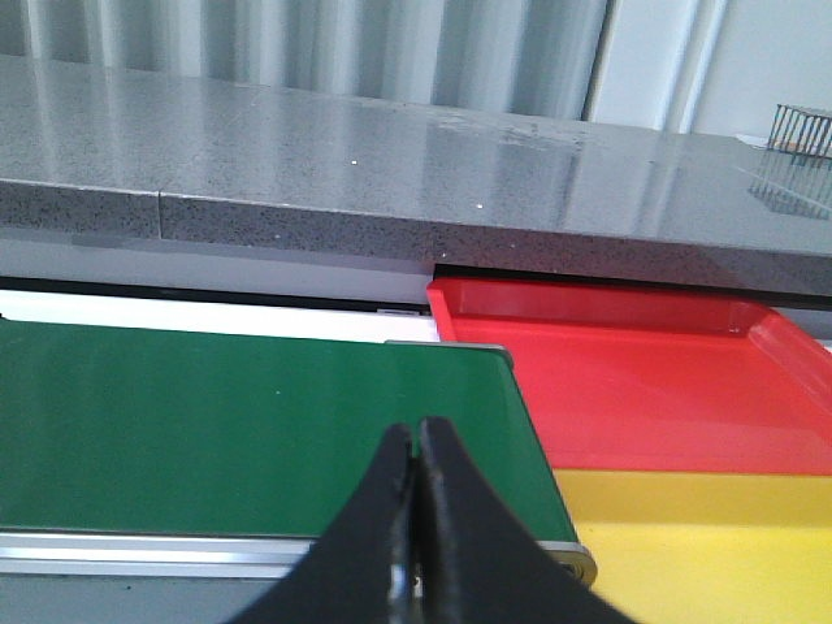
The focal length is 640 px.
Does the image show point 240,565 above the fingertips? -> no
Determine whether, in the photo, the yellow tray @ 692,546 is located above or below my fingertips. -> below
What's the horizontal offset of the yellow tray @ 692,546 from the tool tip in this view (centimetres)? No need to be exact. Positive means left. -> -15
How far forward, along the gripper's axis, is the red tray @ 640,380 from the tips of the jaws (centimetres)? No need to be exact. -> 36
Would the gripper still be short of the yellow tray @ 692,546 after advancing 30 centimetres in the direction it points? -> no
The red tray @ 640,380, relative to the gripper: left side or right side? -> right
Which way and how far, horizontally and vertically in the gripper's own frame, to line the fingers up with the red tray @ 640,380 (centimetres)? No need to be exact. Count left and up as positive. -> (-17, -17)
